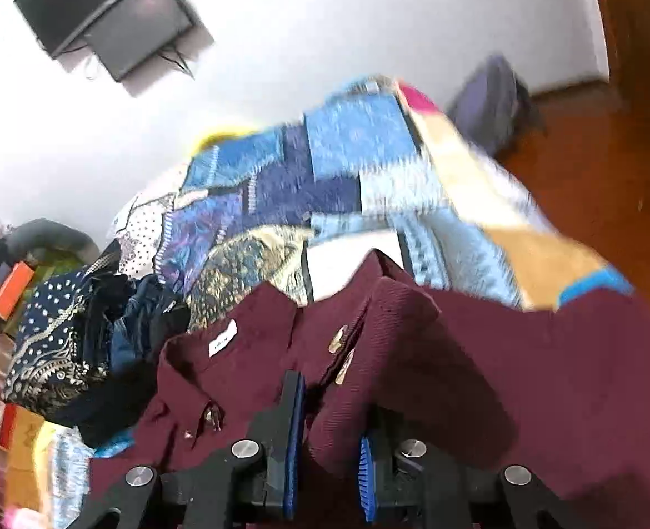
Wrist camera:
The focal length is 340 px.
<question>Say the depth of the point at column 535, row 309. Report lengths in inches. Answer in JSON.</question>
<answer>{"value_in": 8.5}</answer>
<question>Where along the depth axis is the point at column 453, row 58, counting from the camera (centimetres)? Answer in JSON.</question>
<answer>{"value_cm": 130.4}</answer>
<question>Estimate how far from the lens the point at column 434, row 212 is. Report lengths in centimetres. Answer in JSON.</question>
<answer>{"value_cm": 41.7}</answer>
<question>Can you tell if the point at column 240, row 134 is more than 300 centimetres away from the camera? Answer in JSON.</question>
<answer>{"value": false}</answer>
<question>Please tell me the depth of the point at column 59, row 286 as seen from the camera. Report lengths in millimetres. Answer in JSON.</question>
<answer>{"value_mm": 446}</answer>
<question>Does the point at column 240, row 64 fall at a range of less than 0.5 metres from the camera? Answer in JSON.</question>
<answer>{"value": false}</answer>
